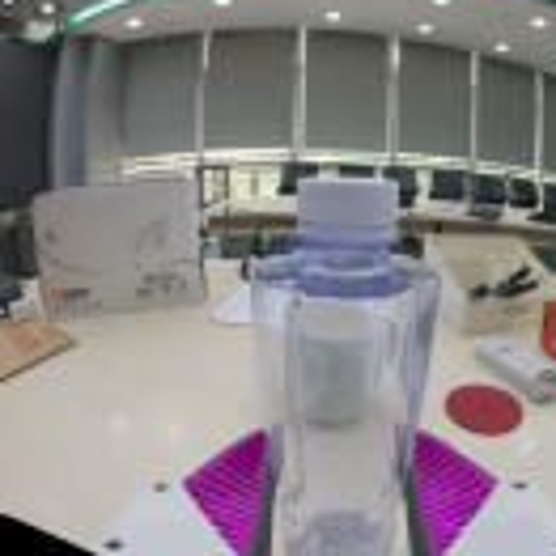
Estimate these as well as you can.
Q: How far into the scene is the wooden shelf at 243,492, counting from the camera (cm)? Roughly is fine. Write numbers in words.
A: Not in view
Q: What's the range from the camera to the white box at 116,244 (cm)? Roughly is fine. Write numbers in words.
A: Fifty-nine centimetres
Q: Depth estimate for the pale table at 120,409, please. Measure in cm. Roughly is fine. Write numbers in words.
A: Thirty-six centimetres
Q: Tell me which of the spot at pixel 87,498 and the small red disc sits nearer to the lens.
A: The spot at pixel 87,498
